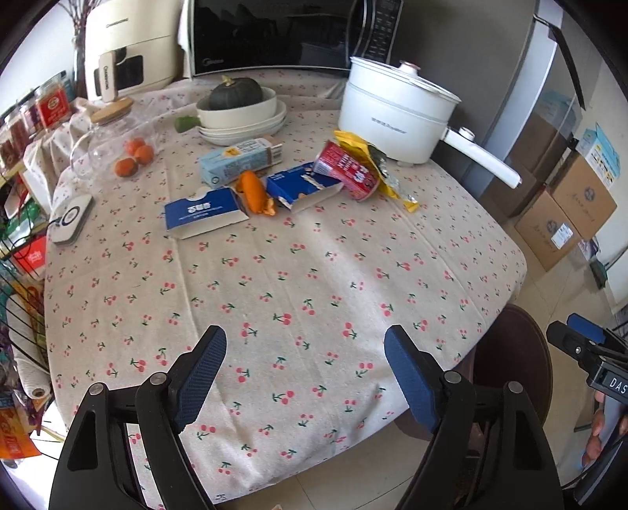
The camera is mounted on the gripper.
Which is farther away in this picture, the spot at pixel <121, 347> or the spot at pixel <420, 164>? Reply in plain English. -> Between the spot at pixel <121, 347> and the spot at pixel <420, 164>, the greater distance from the camera belongs to the spot at pixel <420, 164>.
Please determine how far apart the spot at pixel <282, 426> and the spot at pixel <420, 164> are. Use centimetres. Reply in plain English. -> The spot at pixel <420, 164> lies at a distance from the spot at pixel <282, 426> of about 52 cm.
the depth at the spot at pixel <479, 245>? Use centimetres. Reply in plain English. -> The estimated depth of the spot at pixel <479, 245> from the camera is 32 cm.
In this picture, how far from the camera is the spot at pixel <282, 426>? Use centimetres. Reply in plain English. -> From the viewpoint of this photo, the spot at pixel <282, 426> is 17 cm away.
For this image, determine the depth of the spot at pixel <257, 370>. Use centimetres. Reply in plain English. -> The spot at pixel <257, 370> appears at a camera distance of 19 cm.
